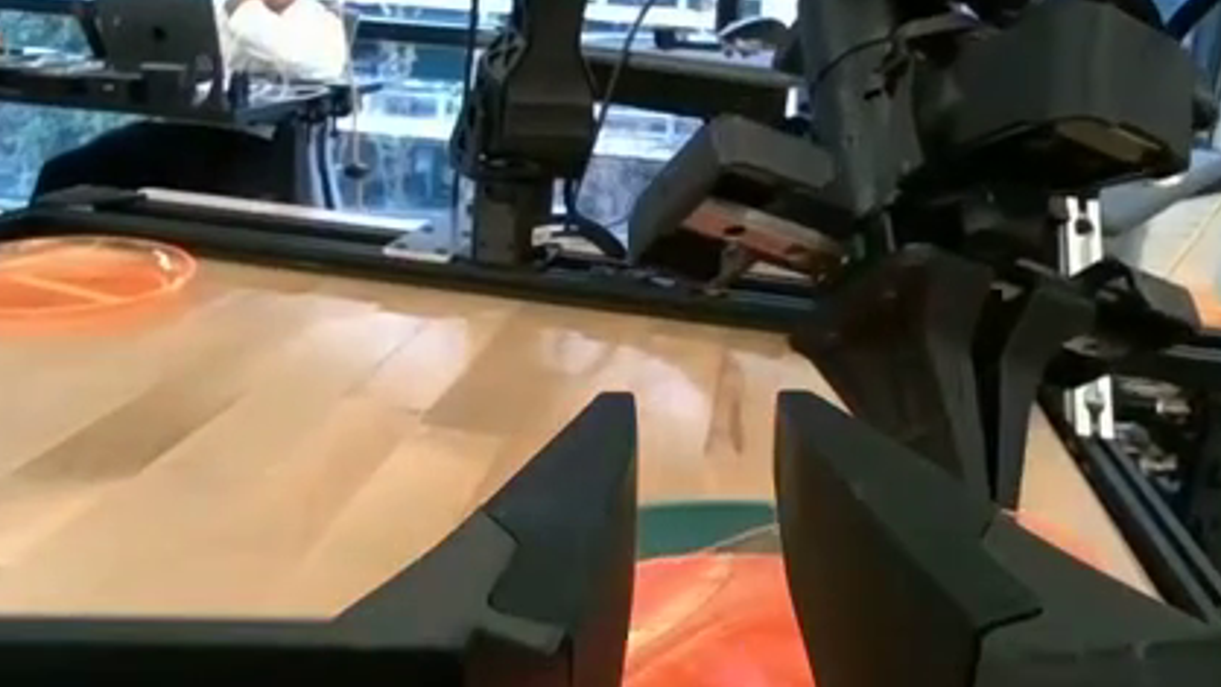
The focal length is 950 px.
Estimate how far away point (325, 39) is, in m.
2.58
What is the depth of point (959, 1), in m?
0.28
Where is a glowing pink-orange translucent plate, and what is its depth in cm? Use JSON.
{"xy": [62, 282], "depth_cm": 61.1}
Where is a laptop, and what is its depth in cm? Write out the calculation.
Position in the image: (159, 30)
Edges: (100, 28), (217, 37)
Apparent span = √((217 - 100)² + (37 - 28)²) = 117 px
Actual span ≈ 26.6 cm
Depth = focal length × actual span / apparent span = 950 × 26.6 / 117 = 216.0 cm
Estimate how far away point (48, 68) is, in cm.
201.0
